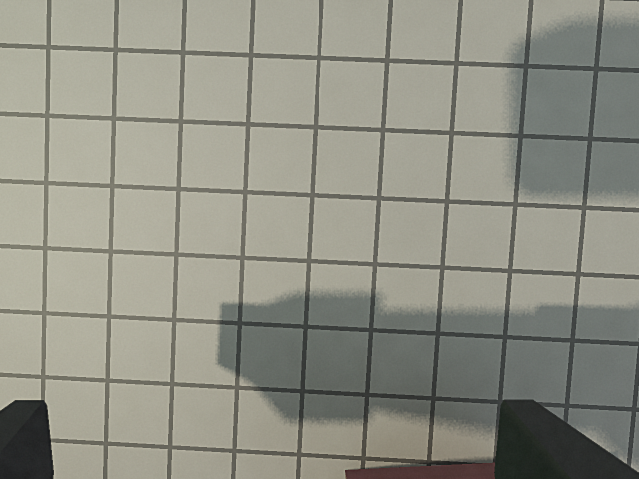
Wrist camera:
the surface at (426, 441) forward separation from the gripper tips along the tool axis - 58 mm
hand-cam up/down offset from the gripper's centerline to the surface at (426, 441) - down 36 mm
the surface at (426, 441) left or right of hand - right
